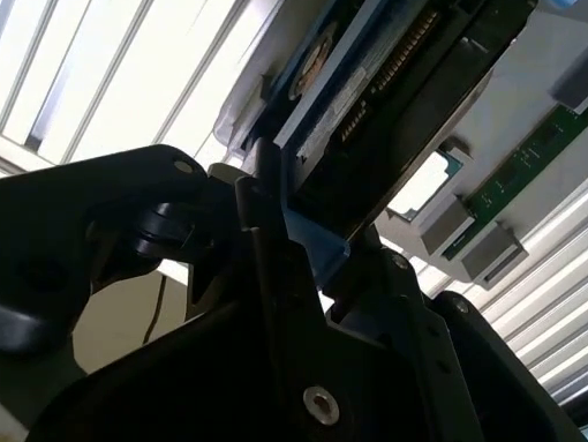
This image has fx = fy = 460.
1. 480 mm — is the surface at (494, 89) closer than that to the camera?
yes
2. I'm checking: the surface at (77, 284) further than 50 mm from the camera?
yes
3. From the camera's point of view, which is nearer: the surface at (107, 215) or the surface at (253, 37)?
surface at (107, 215)
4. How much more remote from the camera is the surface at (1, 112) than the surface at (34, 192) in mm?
177
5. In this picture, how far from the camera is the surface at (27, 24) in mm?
230
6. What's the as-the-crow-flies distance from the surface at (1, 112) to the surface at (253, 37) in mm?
153
